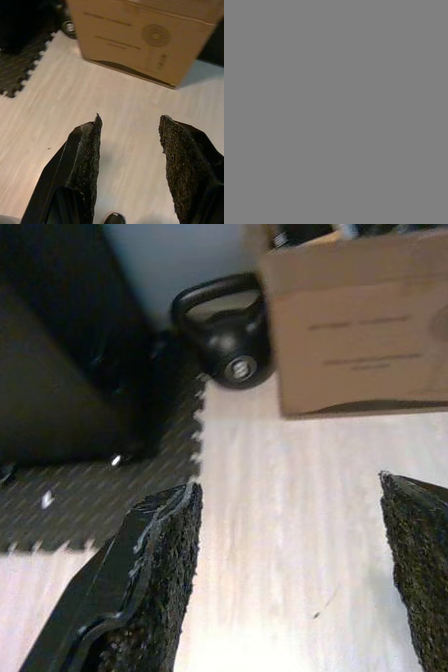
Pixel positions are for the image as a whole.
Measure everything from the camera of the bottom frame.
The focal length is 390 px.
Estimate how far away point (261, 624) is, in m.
0.668
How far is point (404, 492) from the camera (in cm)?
9.2
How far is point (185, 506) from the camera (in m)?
0.093
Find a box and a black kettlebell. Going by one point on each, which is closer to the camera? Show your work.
Box: at (386, 320), depth ≈ 60.4 cm
Black kettlebell: at (233, 344), depth ≈ 83.5 cm
Compare the depths: 60.4 < 83.5
Answer: box
